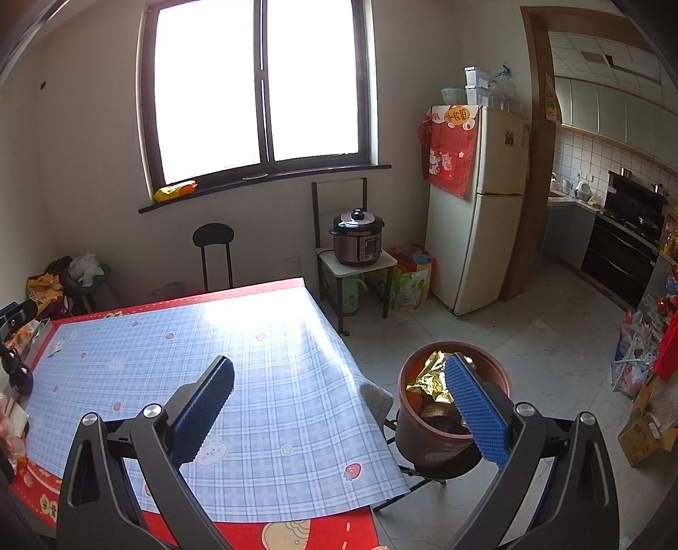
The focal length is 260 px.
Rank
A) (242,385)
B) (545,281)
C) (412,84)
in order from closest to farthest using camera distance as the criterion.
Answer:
1. (242,385)
2. (412,84)
3. (545,281)

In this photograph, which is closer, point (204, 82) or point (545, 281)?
point (204, 82)

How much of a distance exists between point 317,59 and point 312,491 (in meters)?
1.944

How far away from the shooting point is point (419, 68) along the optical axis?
1.258 m

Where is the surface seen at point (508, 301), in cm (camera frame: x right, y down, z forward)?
(137.5, 15.9, 176.9)

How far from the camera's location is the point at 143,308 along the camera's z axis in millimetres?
689

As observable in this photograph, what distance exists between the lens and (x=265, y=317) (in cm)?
64.5

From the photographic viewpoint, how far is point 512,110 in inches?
40.80

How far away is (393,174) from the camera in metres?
1.634

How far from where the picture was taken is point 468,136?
115.0 centimetres

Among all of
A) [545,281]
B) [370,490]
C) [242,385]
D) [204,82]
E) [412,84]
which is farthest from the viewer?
[545,281]

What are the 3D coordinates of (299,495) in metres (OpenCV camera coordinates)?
(-0.056, 0.314, 0.284)

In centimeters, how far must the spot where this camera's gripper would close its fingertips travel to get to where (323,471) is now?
31.3

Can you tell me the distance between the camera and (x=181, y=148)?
3.881 ft

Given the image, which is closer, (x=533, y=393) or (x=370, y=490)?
(x=370, y=490)

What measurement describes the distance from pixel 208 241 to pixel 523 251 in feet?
6.812

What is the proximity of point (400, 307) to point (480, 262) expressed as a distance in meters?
0.629

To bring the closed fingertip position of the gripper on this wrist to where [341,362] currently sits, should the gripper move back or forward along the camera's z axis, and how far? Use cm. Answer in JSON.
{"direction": "forward", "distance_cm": 34.5}

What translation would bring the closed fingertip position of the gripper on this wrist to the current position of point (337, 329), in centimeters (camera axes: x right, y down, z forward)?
(0.0, 26.4, 150.3)

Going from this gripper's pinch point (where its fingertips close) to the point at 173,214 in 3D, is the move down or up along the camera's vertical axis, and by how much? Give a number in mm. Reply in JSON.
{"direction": "up", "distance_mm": 415}

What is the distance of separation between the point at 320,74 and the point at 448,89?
2.635ft

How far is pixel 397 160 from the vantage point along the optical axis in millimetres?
1592

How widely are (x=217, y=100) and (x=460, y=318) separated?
2102mm

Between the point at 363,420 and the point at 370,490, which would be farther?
the point at 363,420

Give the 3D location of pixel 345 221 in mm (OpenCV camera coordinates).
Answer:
(44, -323, 1366)

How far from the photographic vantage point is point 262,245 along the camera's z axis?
1.559 m

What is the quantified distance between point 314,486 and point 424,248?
1.782 m
